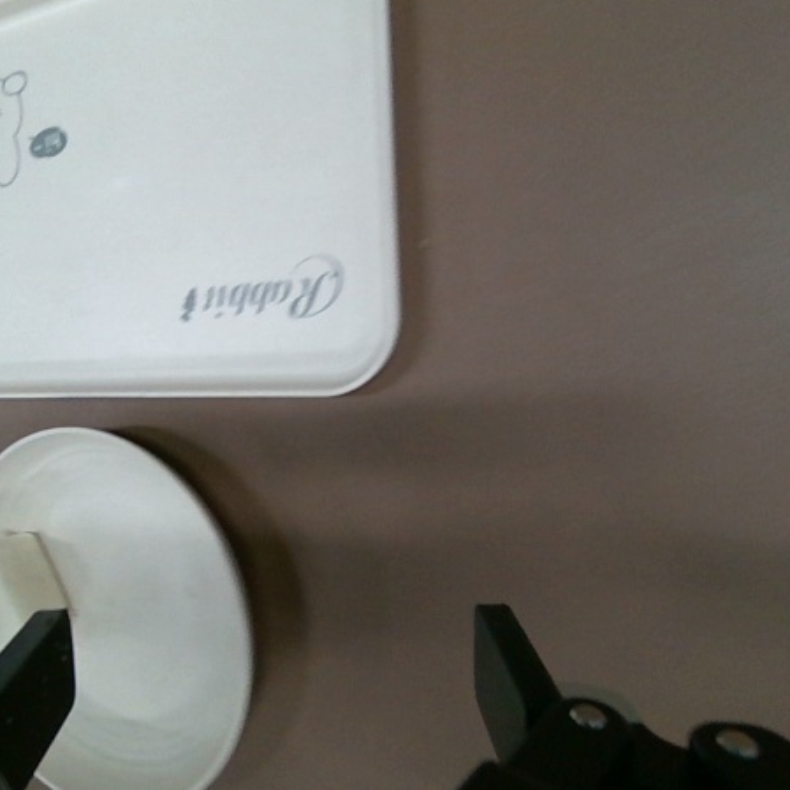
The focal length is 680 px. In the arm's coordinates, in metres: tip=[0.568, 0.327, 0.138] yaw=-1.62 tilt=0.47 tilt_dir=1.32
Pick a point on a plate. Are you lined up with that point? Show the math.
Plate: pixel (166, 639)
Where the gripper would land: (438, 501)
Gap right in the picture ≈ -0.140 m
Gap up in the picture ≈ -0.081 m
Picture right, in the arm's axes = (cos(yaw), sin(yaw)) = (cos(-1.62), sin(-1.62)) = (-0.049, -0.999)
Picture up, in the arm's axes = (-sin(yaw), cos(yaw)) = (0.999, -0.049)
Move = gap right · picture right + gap up · picture up = -0.140 · (-0.049, -0.999) + (-0.081) · (0.999, -0.049) = (-0.074, 0.144) m
New position = tip + move = (0.568, 0.327) + (-0.074, 0.144) = (0.494, 0.471) m
Distance to move = √((-0.074)² + 0.144²) = 0.162 m
Lined up (within 0.02 m)? 0.162 ≥ 0.02, so no
